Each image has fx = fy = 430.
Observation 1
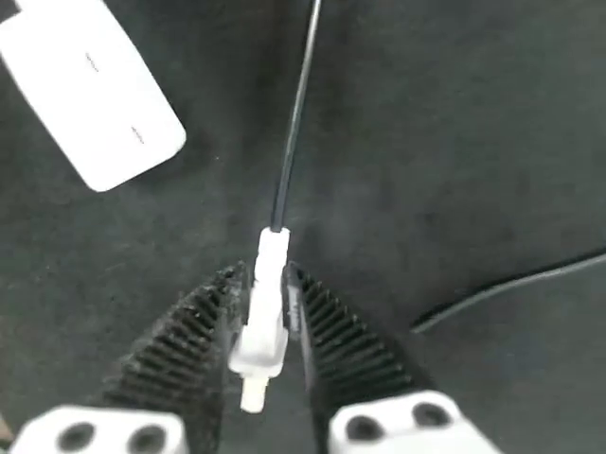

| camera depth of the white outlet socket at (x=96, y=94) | 13cm. |
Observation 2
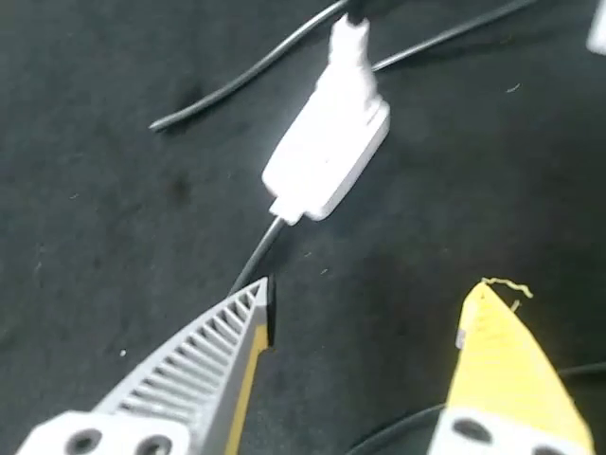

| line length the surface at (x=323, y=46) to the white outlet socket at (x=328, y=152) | 7cm. |
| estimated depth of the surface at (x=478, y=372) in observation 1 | 20cm. |
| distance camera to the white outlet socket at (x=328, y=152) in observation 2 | 16cm. |
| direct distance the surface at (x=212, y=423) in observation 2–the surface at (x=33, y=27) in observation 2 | 26cm. |
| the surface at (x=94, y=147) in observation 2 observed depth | 21cm. |
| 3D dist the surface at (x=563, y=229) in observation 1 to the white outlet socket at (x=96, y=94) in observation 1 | 17cm. |
